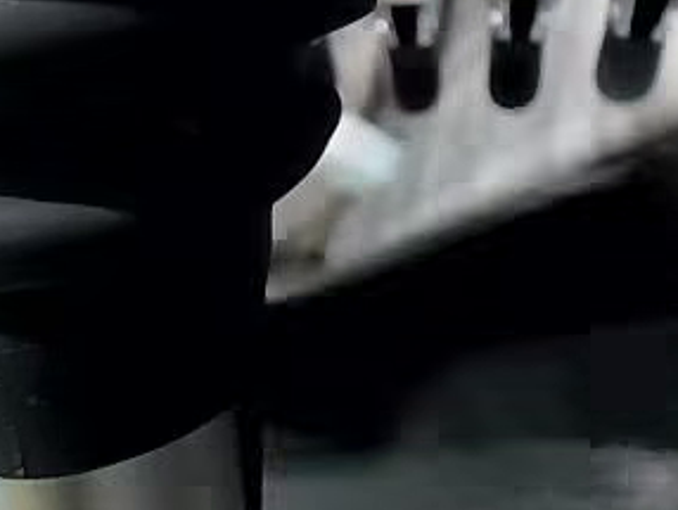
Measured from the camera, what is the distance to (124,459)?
0.080m

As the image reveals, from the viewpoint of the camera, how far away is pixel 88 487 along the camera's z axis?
8.1 cm

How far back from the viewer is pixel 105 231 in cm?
6.2

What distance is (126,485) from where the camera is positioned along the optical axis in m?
0.083

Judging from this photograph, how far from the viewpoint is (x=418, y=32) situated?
19.5 centimetres

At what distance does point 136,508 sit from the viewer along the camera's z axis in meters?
0.085

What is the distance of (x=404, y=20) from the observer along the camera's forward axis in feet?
0.619
